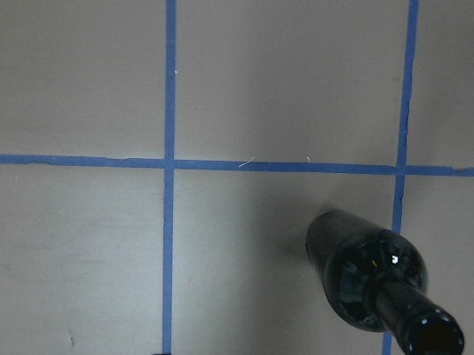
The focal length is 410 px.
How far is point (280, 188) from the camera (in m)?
0.43
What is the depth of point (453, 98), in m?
0.42
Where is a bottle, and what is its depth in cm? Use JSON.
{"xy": [372, 271], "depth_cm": 26.2}
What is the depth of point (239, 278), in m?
0.44
